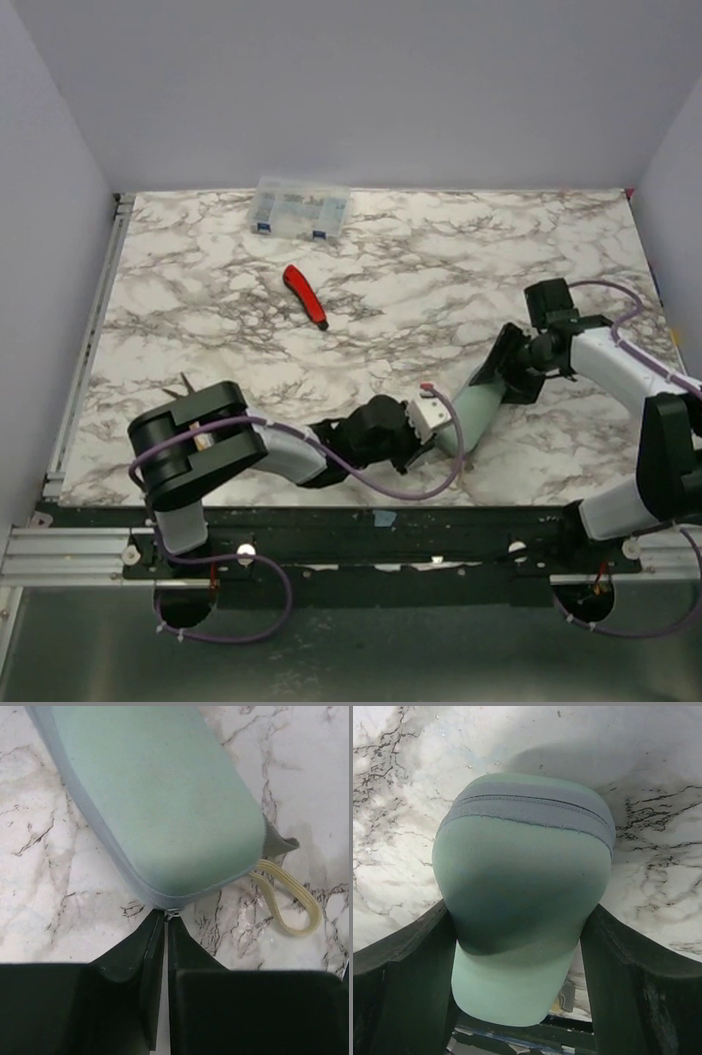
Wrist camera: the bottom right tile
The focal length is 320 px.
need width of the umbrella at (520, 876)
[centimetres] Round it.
That'd be about 6 centimetres.
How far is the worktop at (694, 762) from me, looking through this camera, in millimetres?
Roughly 115 millimetres from the viewpoint.
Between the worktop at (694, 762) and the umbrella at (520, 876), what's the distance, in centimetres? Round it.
About 8 centimetres apart.
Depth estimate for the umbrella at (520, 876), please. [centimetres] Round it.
The camera is 11 centimetres from the umbrella at (520, 876).
